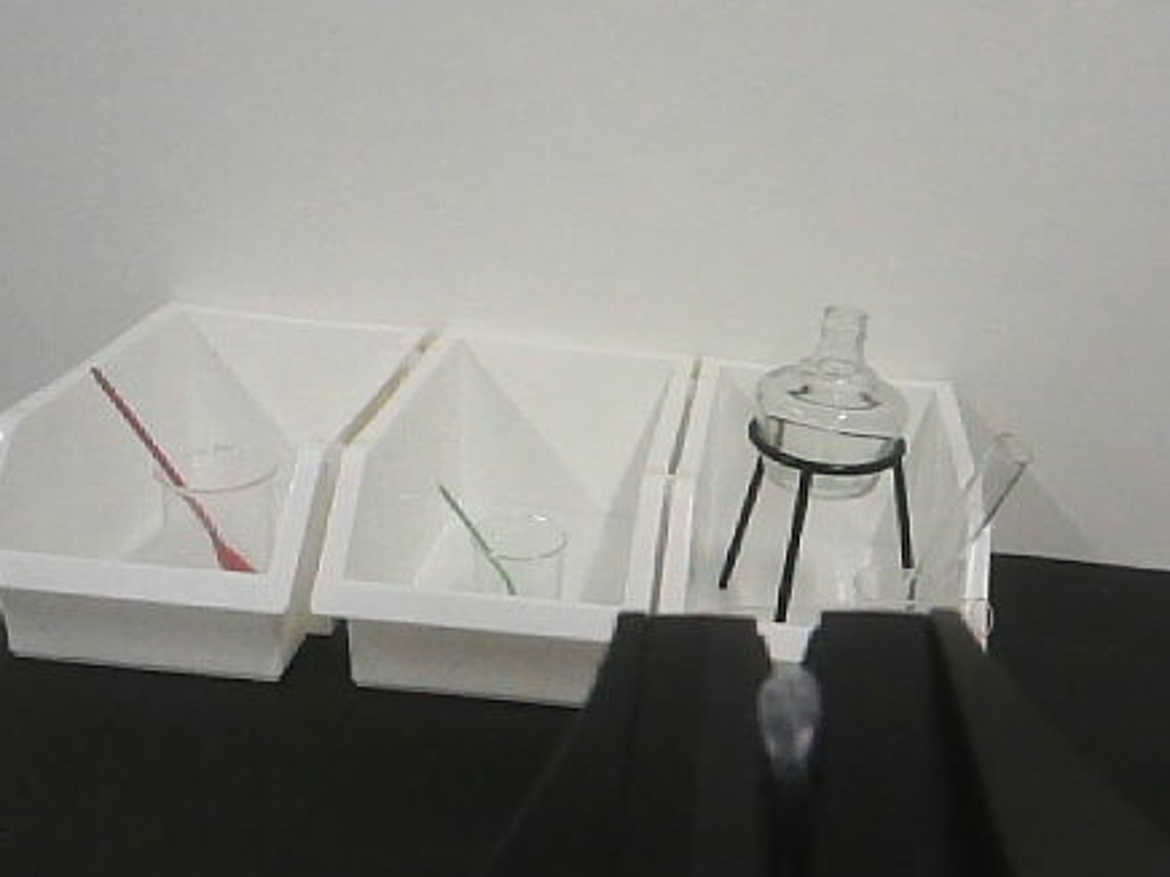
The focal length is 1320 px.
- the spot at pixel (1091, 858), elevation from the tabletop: 33.4 centimetres
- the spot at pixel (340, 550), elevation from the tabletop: 7.6 centimetres
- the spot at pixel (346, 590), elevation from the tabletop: 6.3 centimetres
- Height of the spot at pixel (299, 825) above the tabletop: 0.0 centimetres
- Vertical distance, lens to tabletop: 38.7 centimetres
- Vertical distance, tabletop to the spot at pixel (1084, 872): 33.4 centimetres
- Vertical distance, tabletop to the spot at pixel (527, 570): 5.1 centimetres
